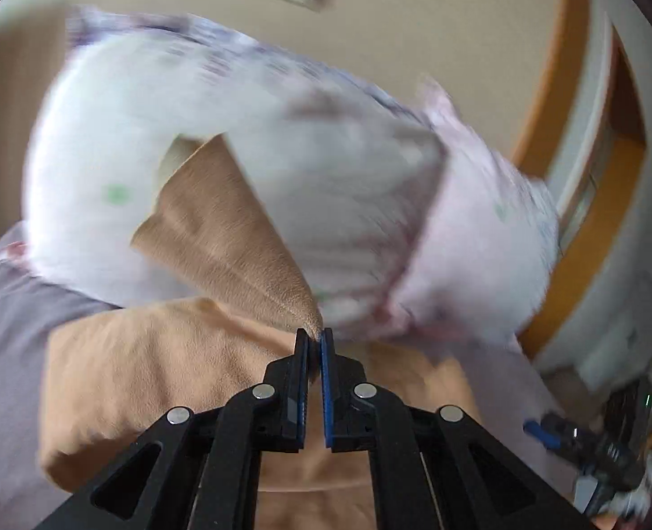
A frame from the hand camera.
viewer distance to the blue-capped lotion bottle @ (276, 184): not in view
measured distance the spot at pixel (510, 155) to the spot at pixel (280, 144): 534 millimetres
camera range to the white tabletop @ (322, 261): not in view
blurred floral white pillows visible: yes
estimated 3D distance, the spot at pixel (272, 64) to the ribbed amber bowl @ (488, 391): can't see any ribbed amber bowl
